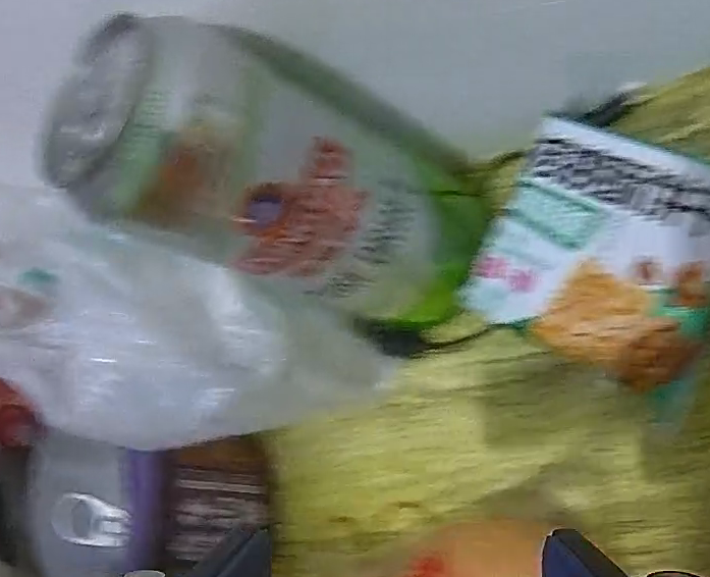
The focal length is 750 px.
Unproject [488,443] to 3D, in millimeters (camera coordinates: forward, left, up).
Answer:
(276, -49, -57)

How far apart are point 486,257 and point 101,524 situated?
183 mm

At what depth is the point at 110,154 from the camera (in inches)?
7.28

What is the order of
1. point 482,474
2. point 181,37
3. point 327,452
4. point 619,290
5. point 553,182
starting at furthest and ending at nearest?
point 327,452, point 482,474, point 553,182, point 619,290, point 181,37

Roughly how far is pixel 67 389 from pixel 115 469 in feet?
0.215

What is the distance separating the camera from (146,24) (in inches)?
7.56

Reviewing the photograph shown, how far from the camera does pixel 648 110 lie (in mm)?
264

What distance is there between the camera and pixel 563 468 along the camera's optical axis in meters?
0.253

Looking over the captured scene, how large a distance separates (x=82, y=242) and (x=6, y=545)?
214mm

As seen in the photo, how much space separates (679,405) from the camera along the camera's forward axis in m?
0.207

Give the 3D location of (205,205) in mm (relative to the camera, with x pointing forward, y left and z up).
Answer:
(203, 40, 23)

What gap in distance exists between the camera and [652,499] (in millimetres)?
229

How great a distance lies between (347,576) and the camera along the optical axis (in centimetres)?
30.2

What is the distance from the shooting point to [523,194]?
0.253 metres

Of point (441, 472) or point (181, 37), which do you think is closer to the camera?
point (181, 37)

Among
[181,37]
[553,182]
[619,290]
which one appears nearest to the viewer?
[181,37]

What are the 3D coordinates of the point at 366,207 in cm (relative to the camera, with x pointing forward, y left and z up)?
(23.5, -0.3, 2.5)

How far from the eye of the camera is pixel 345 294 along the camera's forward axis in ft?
0.850

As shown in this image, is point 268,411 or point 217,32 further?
point 268,411

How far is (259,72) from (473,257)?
4.44 inches

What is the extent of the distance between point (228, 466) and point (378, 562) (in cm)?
7.8

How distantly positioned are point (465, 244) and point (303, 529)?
147mm
